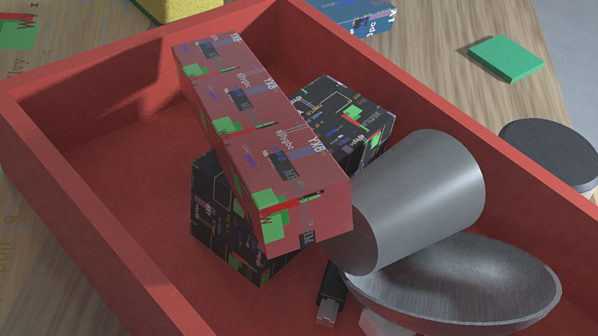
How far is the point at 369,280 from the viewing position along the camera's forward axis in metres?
0.413

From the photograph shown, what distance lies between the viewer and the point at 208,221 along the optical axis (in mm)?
420

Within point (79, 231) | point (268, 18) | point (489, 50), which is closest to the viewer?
point (79, 231)

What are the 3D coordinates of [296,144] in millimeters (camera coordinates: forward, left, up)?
(349, 1, 13)

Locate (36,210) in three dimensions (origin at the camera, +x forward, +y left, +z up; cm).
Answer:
(44.1, 17.9, -2.9)

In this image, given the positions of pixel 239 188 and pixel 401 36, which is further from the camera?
pixel 401 36

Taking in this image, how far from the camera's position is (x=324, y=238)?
33.8cm

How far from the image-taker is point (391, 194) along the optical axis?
0.362 m

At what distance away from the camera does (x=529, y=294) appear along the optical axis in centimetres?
39.4

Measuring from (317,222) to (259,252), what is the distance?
0.079m

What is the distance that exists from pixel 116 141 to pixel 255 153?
0.194 meters

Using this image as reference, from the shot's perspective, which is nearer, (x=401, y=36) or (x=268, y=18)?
(x=268, y=18)

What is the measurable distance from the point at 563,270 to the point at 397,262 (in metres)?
0.114

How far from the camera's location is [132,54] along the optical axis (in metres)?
0.471

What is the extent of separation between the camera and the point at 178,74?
1.536 feet

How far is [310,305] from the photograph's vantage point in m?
0.418

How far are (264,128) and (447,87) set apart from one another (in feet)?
0.983
